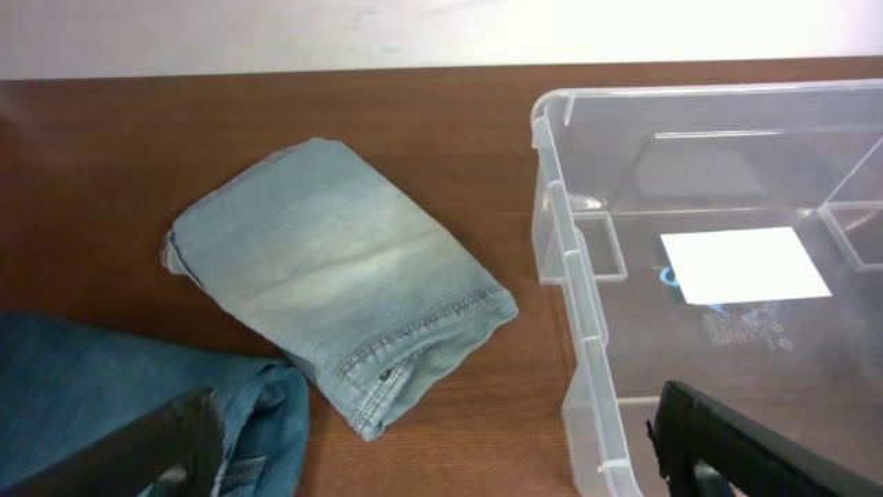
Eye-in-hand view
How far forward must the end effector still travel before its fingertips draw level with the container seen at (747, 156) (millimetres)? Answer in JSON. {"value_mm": 297}
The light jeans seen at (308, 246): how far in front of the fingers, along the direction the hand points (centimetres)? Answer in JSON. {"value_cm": 25.5}
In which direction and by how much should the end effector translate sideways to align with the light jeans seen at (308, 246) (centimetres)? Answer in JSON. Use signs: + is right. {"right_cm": -10.9}
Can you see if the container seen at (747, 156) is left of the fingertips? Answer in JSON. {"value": false}
